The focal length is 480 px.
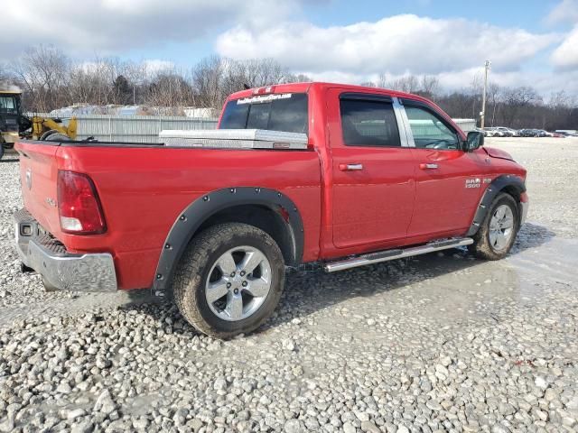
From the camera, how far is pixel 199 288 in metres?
3.38

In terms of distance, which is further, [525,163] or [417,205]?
[525,163]

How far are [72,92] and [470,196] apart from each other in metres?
47.7

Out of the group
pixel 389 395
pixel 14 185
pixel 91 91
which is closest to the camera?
pixel 389 395

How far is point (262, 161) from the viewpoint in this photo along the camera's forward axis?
11.8 ft

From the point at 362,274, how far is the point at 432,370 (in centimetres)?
204

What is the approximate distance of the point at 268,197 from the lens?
3582 mm

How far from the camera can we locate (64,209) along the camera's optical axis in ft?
9.59

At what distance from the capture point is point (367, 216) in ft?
14.1

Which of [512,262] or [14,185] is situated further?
[14,185]

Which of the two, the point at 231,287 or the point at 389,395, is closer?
the point at 389,395

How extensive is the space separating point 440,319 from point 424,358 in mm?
758

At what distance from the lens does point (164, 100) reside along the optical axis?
39.5 metres

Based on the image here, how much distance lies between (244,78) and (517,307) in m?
45.1

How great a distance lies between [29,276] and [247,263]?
8.69ft

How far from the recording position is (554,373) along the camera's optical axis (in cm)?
323

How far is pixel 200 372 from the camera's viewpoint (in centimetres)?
318

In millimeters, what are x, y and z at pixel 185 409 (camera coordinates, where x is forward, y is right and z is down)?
(2760, -595, 1110)

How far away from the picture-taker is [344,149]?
161 inches

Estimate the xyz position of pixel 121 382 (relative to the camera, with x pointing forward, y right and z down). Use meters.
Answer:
(3.00, -1.05, 1.04)

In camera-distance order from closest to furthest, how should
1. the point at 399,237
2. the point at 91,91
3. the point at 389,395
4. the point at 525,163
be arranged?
the point at 389,395 → the point at 399,237 → the point at 525,163 → the point at 91,91

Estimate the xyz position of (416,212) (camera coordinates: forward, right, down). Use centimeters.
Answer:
(475, 126, -4)

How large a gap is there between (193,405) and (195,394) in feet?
0.36
